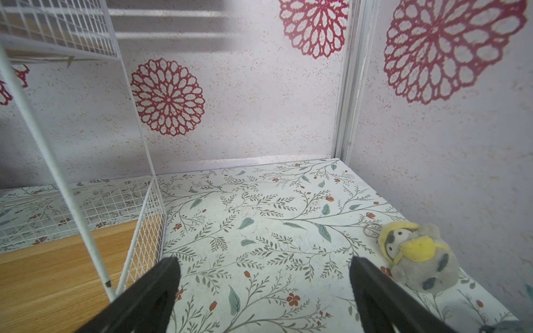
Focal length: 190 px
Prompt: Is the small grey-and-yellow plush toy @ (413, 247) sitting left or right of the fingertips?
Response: Right.

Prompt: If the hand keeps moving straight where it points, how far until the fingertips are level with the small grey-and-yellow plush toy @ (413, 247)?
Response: ~8.7 centimetres.

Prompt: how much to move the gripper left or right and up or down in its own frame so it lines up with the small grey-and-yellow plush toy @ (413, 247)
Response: Right by 16.8 centimetres and down by 8.6 centimetres.

